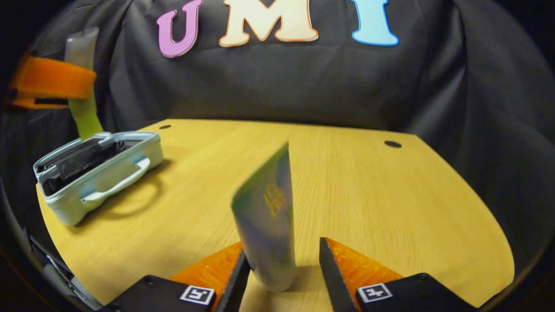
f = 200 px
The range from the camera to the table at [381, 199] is 267 mm.
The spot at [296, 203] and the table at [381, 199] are 137 mm apart.
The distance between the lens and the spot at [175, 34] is 557 mm.
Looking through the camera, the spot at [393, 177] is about 325 mm away.
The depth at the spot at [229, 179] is 341 mm.
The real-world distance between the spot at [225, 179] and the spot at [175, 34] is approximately 746 mm.
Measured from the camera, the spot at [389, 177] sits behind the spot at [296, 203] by 52 mm.
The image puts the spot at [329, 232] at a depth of 215 mm.
